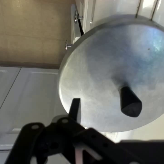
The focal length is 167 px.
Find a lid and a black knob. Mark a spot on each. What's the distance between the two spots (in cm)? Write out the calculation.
Lid: at (103, 65), depth ≈ 17.1 cm
Black knob: at (130, 102), depth ≈ 16.4 cm
Difference across the image ≈ 4.5 cm
Depth difference = 17.1 - 16.4 = 0.7 cm
Distance = sqrt(difference across the image^2 + depth difference^2) = sqrt(4.5^2 + 0.7^2) = 4.6 cm
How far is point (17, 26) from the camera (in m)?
1.066
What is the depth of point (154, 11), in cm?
17.6
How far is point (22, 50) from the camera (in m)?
1.149
